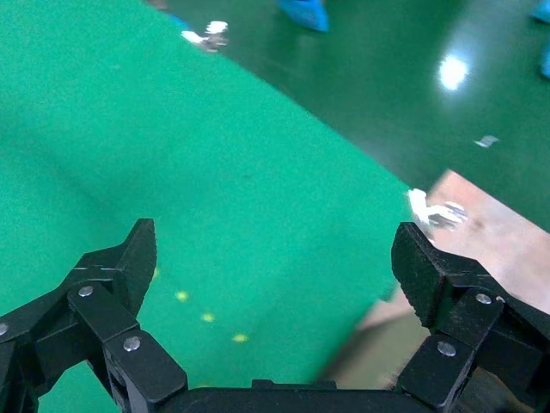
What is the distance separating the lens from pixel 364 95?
2.080 feet

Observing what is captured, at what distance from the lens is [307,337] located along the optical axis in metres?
0.512

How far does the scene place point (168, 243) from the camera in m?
0.565

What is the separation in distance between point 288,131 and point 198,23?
0.307 m

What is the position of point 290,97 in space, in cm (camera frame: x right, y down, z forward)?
(2.6, -18.5, 64.3)

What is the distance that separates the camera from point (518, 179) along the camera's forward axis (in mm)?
568

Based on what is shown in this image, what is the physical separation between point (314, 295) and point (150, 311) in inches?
9.40

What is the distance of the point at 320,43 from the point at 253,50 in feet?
0.402

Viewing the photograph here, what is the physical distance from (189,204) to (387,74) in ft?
1.293

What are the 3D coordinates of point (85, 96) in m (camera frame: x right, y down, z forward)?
(-0.356, -0.206, 0.683)

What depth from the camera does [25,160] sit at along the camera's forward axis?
0.649 meters

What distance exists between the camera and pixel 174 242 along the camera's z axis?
1.858ft

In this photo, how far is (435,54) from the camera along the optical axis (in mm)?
647

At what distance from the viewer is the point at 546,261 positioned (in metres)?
0.521

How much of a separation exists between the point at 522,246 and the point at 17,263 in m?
0.760

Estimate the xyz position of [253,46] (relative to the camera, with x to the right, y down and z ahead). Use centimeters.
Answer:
(-4.1, -29.2, 68.8)

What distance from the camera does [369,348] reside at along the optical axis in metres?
0.497
